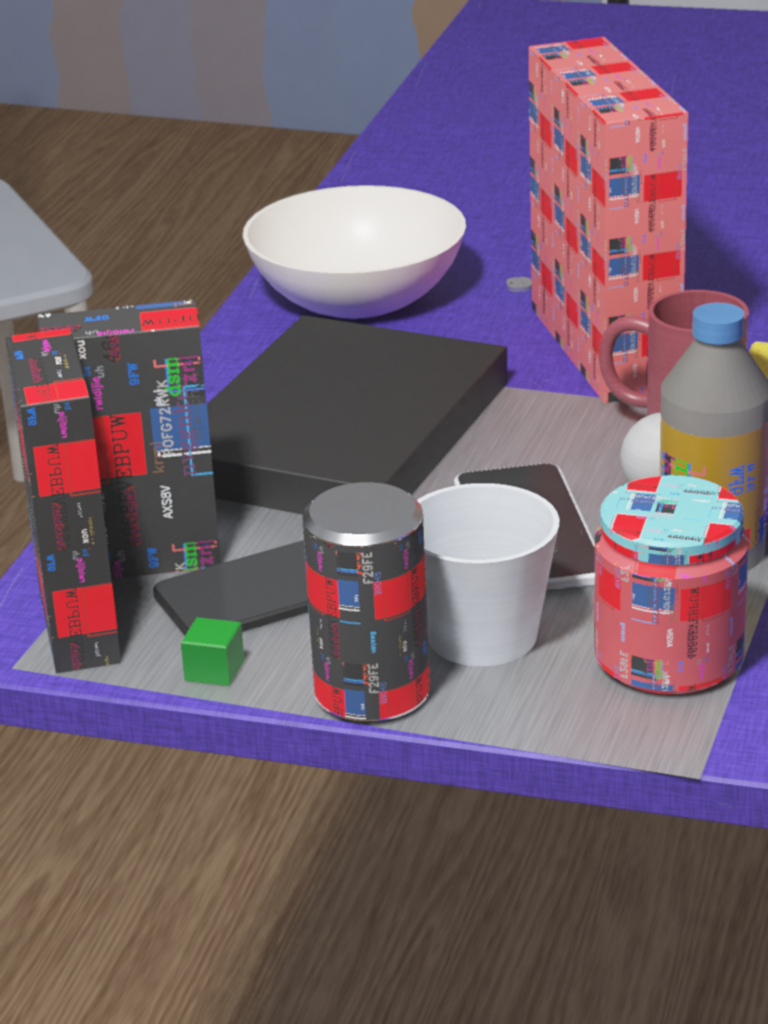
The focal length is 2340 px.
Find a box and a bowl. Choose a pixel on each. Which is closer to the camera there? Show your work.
Box: pixel (64, 499), depth ≈ 131.6 cm
Bowl: pixel (355, 244), depth ≈ 185.6 cm
Depths: 131.6 < 185.6
Closer: box
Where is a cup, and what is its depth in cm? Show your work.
Position in the image: (491, 591)
Edge pixels: (486, 484), (499, 663)
Span in pixels = √((499 - 486)² + (663 - 484)²) = 179 px
Real span ≈ 10.8 cm
Distance from the camera = focal length · real span / span in pixels = 2340 · 10.8 / 179 = 141.2 cm
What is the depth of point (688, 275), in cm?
182.3
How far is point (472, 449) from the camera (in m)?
1.589
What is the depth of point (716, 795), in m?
1.259
